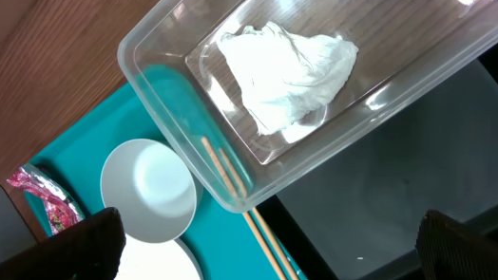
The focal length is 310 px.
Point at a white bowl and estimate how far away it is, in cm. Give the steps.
Location: (148, 184)
Edges: (116, 147), (182, 233)
Apparent size = √((182 − 116)² + (233 − 147)²) = 108 px
Physical size ≈ 12.4 cm
Distance from the camera = focal length × physical size / apparent size = 310 × 12.4 / 108 = 35.6 cm
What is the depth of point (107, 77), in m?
0.394
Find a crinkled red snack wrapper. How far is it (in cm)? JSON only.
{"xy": [28, 179], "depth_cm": 39.2}
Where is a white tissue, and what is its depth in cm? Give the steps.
Location: (292, 67)
Edges: (241, 87), (346, 41)
Apparent size = √((346 − 241)² + (87 − 41)²) = 115 px
Physical size ≈ 11.9 cm
Distance from the camera = focal length × physical size / apparent size = 310 × 11.9 / 115 = 32.1 cm
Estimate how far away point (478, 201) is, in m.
0.305
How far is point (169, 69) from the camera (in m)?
0.353
